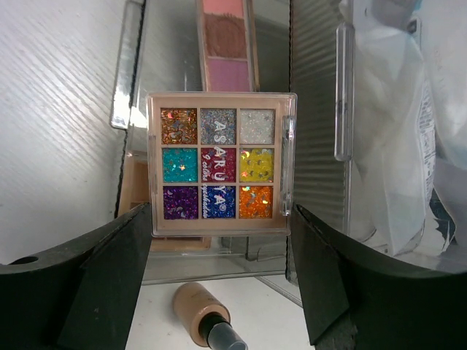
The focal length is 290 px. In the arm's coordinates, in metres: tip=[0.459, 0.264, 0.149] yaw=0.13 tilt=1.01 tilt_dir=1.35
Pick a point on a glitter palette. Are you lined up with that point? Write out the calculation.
Glitter palette: at (219, 165)
Going straight down, the gripper lands at: (221, 211)
Offset right in the image ≈ -0.003 m
Offset up in the image ≈ 0.024 m
Image right, in the arm's axes = (cos(yaw), sin(yaw)) = (cos(0.13), sin(0.13)) = (0.992, 0.130)
Image up, in the arm's axes = (-sin(yaw), cos(yaw)) = (-0.130, 0.992)
Move = offset right × image right + offset up × image up = -0.003 × (0.992, 0.130) + 0.024 × (-0.130, 0.992) = (-0.006, 0.023) m
Target = tip + move = (0.459, 0.264) + (-0.006, 0.023) = (0.453, 0.287) m
Distance to move = √((-0.006)² + 0.023²) = 0.024 m
Lined up (within 0.02 m)? 0.024 ≥ 0.02, so no
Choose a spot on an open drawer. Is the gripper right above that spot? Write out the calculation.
Open drawer: at (313, 87)
Going straight down, the gripper lands at: (221, 211)
Offset right in the image ≈ 0.057 m
Offset up in the image ≈ 0.073 m
Image right, in the arm's axes = (cos(yaw), sin(yaw)) = (cos(0.13), sin(0.13)) = (0.992, 0.130)
Image up, in the arm's axes = (-sin(yaw), cos(yaw)) = (-0.130, 0.992)
Move = offset right × image right + offset up × image up = 0.057 × (0.992, 0.130) + 0.073 × (-0.130, 0.992) = (0.047, 0.080) m
Target = tip + move = (0.459, 0.264) + (0.047, 0.080) = (0.506, 0.344) m
Distance to move = √(0.047² + 0.080²) = 0.093 m
Lined up (within 0.02 m)? 0.093 ≥ 0.02, so no
